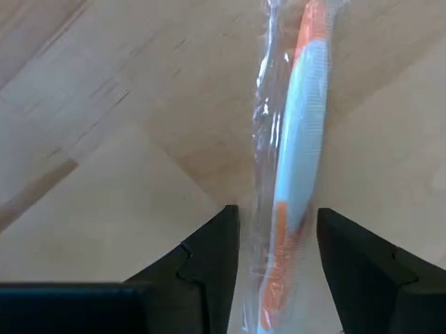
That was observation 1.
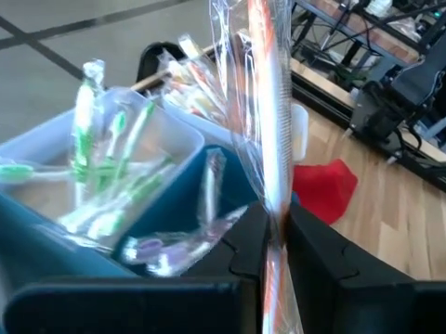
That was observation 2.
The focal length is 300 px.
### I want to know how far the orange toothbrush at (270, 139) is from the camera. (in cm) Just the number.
9.1

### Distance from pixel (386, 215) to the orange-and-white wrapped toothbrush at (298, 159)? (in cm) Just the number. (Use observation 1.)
4.6

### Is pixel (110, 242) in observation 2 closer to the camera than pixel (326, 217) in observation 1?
no

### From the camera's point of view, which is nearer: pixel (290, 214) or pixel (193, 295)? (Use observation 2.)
pixel (193, 295)

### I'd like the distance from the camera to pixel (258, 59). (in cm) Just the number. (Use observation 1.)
8.6

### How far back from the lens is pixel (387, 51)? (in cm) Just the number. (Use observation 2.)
138.5

